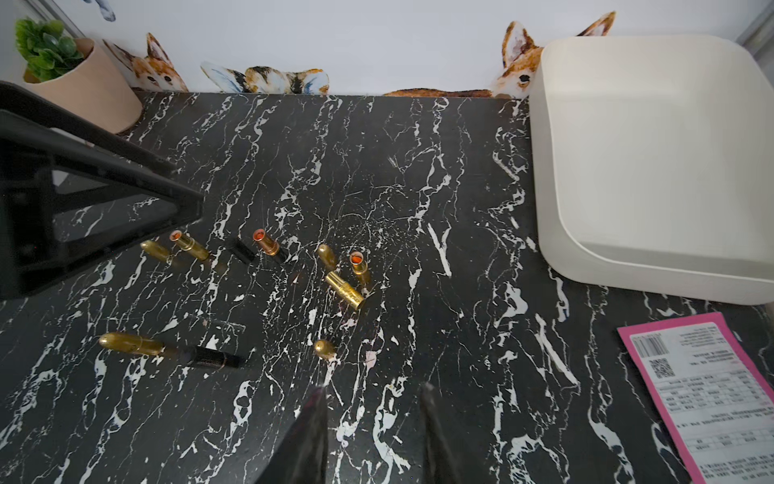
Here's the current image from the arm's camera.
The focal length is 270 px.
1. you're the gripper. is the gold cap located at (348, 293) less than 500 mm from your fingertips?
Yep
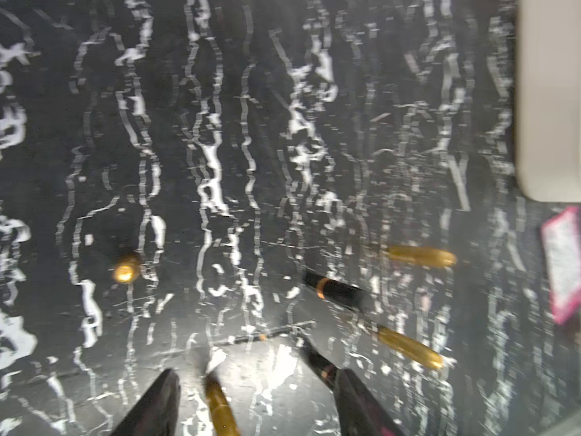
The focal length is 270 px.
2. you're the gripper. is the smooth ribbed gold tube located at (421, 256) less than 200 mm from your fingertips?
Nope
